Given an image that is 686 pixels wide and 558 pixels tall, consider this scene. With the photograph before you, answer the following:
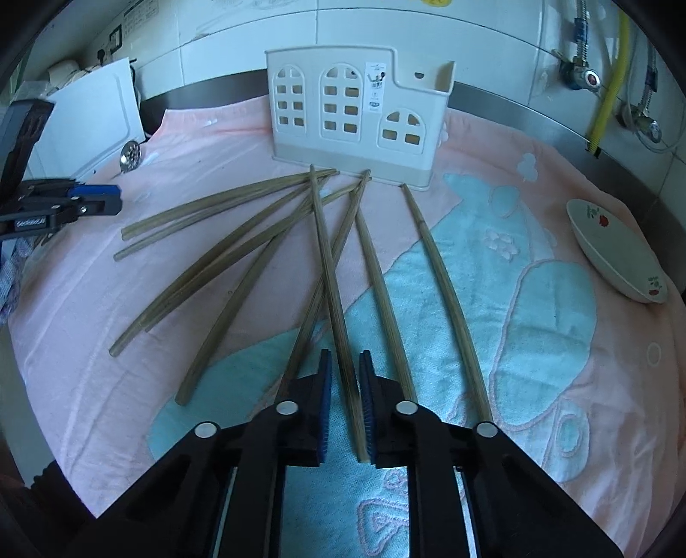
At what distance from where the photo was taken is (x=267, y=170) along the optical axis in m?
0.27

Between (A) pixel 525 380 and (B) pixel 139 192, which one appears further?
(B) pixel 139 192

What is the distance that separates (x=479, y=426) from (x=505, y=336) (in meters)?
0.10

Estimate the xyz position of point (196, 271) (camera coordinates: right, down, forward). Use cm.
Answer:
(-10.4, -1.4, 16.8)

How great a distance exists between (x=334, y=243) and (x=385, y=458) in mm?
149

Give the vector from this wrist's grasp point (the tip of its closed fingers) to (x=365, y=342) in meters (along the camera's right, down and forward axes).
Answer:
(0.011, -0.009, 0.010)

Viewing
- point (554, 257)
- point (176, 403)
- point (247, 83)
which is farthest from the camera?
point (247, 83)

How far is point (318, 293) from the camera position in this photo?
0.514 feet

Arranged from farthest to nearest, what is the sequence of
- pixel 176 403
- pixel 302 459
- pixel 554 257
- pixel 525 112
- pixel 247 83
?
1. pixel 247 83
2. pixel 525 112
3. pixel 554 257
4. pixel 176 403
5. pixel 302 459

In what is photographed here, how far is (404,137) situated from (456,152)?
0.15 metres

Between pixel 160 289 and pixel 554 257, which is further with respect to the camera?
pixel 554 257

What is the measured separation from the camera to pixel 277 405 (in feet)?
0.25

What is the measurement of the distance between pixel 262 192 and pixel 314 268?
0.377 feet

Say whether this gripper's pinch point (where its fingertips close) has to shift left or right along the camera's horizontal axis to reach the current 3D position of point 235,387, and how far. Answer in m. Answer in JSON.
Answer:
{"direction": "left", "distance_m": 0.055}

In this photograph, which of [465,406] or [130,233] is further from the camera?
[130,233]

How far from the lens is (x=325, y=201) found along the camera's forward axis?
0.22 metres

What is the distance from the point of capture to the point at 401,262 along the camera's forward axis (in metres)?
0.18

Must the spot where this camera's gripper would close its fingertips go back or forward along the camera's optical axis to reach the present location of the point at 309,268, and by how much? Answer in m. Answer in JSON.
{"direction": "forward", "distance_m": 0.043}

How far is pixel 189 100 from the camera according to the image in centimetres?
37.6

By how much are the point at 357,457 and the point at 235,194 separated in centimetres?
24.2

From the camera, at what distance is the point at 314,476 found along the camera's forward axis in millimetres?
95

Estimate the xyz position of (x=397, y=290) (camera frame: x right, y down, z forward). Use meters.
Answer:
(0.034, -0.001, 0.162)

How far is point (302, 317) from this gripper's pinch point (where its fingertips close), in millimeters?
37

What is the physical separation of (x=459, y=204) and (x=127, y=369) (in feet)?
1.01

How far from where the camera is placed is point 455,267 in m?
0.18

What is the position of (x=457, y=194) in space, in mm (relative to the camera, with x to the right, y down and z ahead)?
(123, -104, 249)

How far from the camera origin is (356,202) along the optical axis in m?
0.21
